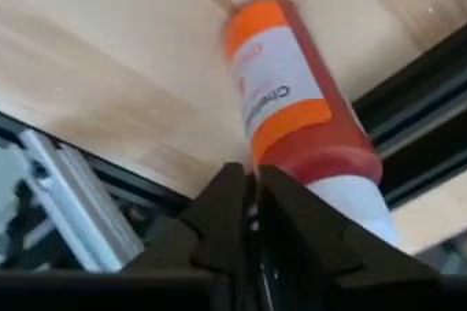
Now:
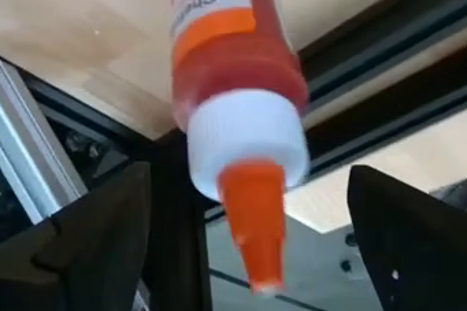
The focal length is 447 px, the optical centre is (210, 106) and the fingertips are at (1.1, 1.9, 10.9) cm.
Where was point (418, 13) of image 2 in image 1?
[450, 72]
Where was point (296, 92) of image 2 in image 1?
[376, 173]
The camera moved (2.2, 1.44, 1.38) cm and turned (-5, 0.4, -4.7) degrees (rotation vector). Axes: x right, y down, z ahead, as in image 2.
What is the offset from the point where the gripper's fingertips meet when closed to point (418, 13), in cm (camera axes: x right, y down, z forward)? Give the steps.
Same point in image 1: (450, 72)
Lens distortion: small
With the camera's turn undone = (450, 72) rotated by (5, -0.4, 4.7) degrees = (452, 53)
Disparity in y = 53 - 13 = 40 px
Pixels from centre = 53 - 106 = -53 px
Depth = (focal length * move down - pixels from centre * move ahead) / disparity = (447 * 1.44 - (-53) * 1.38) / 40 = (643.68 - (-73.14)) / 40 = 716.82 / 40 = 17.9 cm
Right of the camera = (x - centre x) * depth / focal length = (418 - 210) * 17.9 / 447 = 8.3 cm
Down from the camera = (y - centre y) * depth / focal length = (13 - 106) * 17.9 / 447 = -3.7 cm
Offset = (right, down, depth) - fingertips = (8.3, -3.7, 17.9) - (1.1, 1.9, 10.9) = (7.2, -5.6, 7.0) cm
Would closing now pinch that exact spot? no
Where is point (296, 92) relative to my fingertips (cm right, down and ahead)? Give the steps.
Same point in image 1: (376, 173)
Lens distortion: small
With the camera's turn undone = (376, 173) rotated by (5, -0.4, 4.7) degrees = (366, 146)
Disparity in x = 366 - 296 = 70 px
Pixels from centre = 366 - 210 = 156 px
Depth = (focal length * move right - pixels from centre * move ahead) / disparity = (447 * 2.2 - 156 * 1.38) / 70 = (983.4 - 215.28) / 70 = 768.12 / 70 = 11.0 cm
Right of the camera = (x - centre x) * depth / focal length = (296 - 210) * 11.0 / 447 = 2.1 cm
Down from the camera = (y - centre y) * depth / focal length = (92 - 106) * 11.0 / 447 = -0.3 cm
Offset = (right, down, depth) - fingertips = (2.1, -0.3, 11.0) - (1.1, 1.9, 10.9) = (1.0, -2.2, 0.1) cm
Would closing now pinch that exact spot? no
